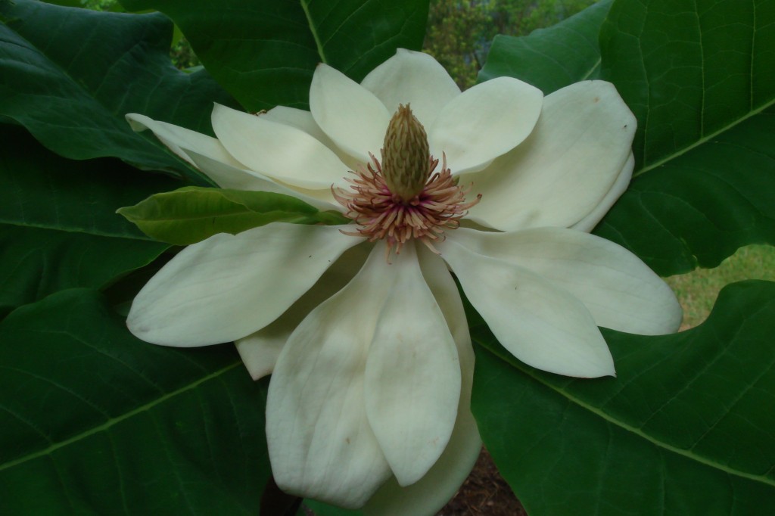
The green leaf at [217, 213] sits 34.4 cm from the camera.
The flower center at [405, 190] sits 42.4 cm from the camera.
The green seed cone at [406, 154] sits 41.0 cm from the camera.
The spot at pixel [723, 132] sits 41.7 cm from the camera.
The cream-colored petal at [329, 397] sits 36.8 cm from the camera.
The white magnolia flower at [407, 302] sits 38.9 cm from the camera.
